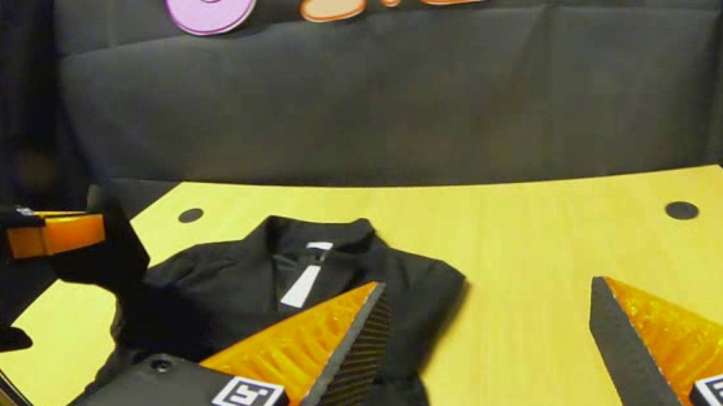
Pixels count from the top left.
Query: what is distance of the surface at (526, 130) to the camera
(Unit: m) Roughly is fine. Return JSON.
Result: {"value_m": 0.71}
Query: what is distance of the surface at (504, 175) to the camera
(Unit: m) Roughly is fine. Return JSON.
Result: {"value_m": 0.77}
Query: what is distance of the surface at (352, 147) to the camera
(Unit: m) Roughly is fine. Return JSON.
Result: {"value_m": 0.82}
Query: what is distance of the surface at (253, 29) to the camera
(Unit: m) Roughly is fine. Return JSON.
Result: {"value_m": 0.75}
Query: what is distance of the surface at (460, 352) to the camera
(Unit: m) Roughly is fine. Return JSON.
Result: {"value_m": 0.42}
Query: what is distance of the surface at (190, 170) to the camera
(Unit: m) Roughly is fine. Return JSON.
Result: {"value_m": 0.97}
